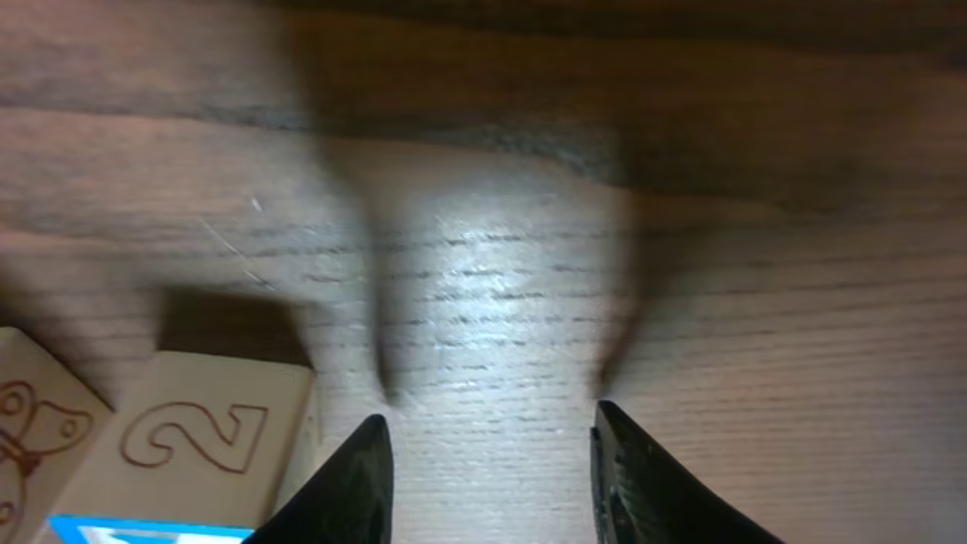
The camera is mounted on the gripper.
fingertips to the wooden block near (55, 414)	3 inches
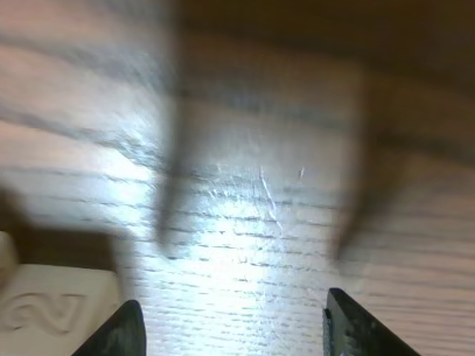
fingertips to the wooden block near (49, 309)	2 inches
